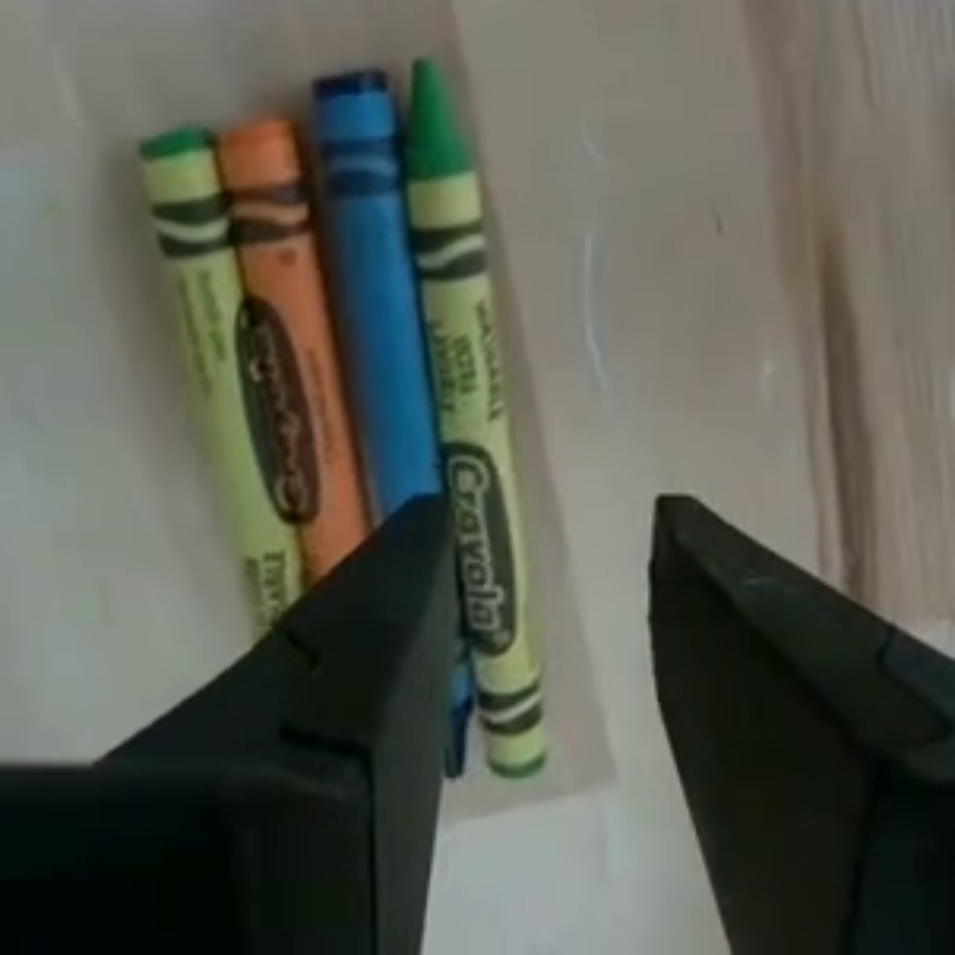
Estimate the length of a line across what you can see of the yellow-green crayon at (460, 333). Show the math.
Actual size ≈ 9.1 cm
Opposite edges: (426, 60), (516, 776)
Apparent size = √((516 - 426)² + (776 - 60)²) = 722 px
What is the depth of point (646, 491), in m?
0.133
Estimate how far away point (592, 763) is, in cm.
14.4
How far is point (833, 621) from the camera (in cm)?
7.7
